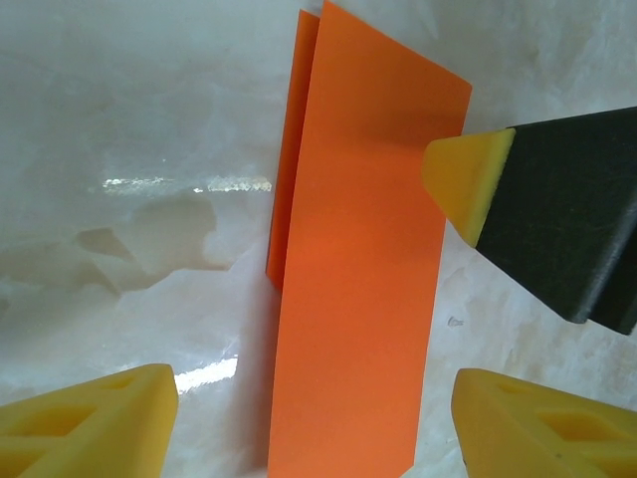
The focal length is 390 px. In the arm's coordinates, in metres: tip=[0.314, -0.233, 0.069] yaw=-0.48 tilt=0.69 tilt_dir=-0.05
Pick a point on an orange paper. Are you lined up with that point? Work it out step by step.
Orange paper: at (365, 239)
Where the gripper would land if lowered straight down: (220, 316)
Error right in the image ≈ 0.063 m
Error up in the image ≈ 0.022 m
Image right, in the arm's axes = (cos(yaw), sin(yaw)) = (cos(-0.48), sin(-0.48)) = (0.887, -0.462)
Image up, in the arm's axes = (-sin(yaw), cos(yaw)) = (0.462, 0.887)
Move = error right × image right + error up × image up = 0.063 × (0.887, -0.462) + 0.022 × (0.462, 0.887) = (0.066, -0.010) m
Target = tip + move = (0.314, -0.233) + (0.066, -0.010) = (0.380, -0.243) m
Distance to move = √(0.066² + (-0.010)²) = 0.067 m
Lined up (within 0.02 m)? 0.067 ≥ 0.02, so no
